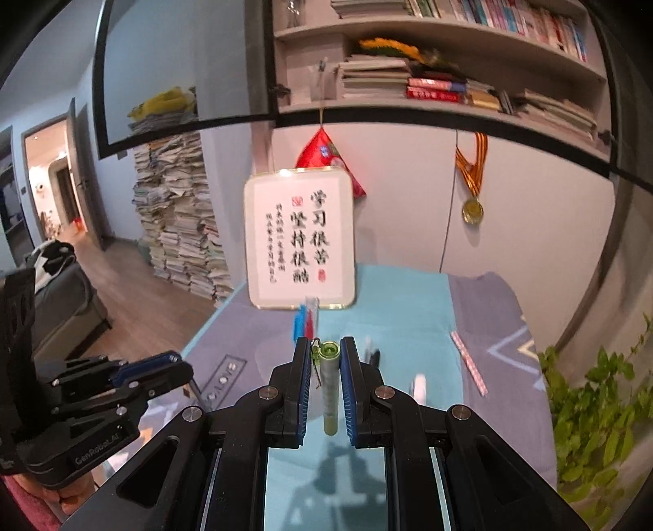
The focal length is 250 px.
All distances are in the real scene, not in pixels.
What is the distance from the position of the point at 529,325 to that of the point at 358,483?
0.772 m

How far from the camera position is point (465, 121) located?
1.487 feet

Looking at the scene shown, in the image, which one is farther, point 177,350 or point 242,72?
point 177,350

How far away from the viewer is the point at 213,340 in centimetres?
38.5

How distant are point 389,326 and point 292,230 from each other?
230 millimetres

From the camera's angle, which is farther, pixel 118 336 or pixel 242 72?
pixel 118 336

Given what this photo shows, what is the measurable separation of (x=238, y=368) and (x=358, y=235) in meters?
0.520

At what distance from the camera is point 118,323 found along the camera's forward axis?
115.4 centimetres

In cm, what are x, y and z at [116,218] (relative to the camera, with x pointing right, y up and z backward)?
(-236.2, 68.7, -207.4)

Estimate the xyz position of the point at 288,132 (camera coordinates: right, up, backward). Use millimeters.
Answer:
(-103, 422, -629)

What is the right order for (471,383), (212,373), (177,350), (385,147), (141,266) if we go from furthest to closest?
(141,266), (177,350), (385,147), (212,373), (471,383)

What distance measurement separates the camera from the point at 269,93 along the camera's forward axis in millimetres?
577

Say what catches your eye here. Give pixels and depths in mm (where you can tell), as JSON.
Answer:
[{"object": "green plant", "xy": [592, 400]}, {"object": "light green pen", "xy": [329, 388], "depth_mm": 127}, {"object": "pink checked pencil", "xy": [469, 364], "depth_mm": 308}]

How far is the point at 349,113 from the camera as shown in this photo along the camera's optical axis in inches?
22.00

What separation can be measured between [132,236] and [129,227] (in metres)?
0.106

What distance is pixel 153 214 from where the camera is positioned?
1195 millimetres

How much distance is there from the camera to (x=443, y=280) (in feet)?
1.622

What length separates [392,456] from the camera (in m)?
0.053
